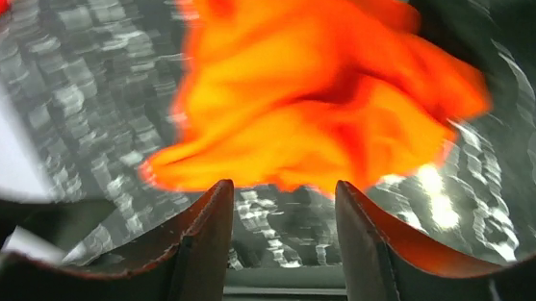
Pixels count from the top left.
Operator: How much further along its pointing direction must the tool tip go to reach the level of the cloth at 315,88?
Robot: 0.080 m in the pointing direction.
Operator: Should the TCP slide left or right to align with the cloth at 315,88?
Robot: My answer: right.
